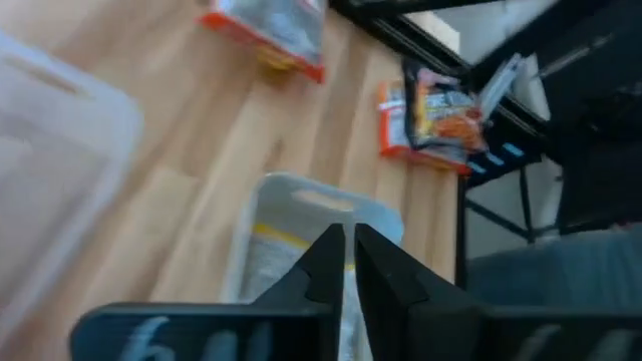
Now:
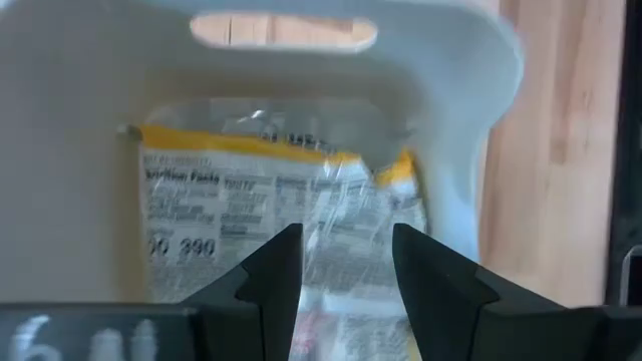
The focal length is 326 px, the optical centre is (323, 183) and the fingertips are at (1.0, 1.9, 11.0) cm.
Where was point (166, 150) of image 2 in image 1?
[262, 233]
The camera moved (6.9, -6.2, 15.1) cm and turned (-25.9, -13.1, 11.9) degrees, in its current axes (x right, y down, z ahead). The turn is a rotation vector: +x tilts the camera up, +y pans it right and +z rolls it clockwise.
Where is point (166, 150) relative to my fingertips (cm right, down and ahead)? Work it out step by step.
In image 1: (262, 233)
Lens distortion: small
With the camera's turn undone = (262, 233) rotated by (25.9, 13.1, -11.9) degrees = (333, 87)
Shift in x = 333 - 166 = 167 px
Pixels from centre = 333 - 323 = 10 px
Depth = (focal length * move right - pixels from centre * move ahead) / shift = (326 * 6.9 - 10 * 15.1) / 167 = (2249.4 - 151) / 167 = 2098.4 / 167 = 12.6 cm
Right of the camera = (x - centre x) * depth / focal length = (166 - 323) * 12.6 / 326 = -6.1 cm
Down from the camera = (y - centre y) * depth / focal length = (150 - 183) * 12.6 / 326 = -1.3 cm
Offset = (right, down, depth) - fingertips = (-6.1, -1.3, 12.6) - (1.0, 1.9, 11.0) = (-7.1, -3.2, 1.6) cm
Between the fingers? no
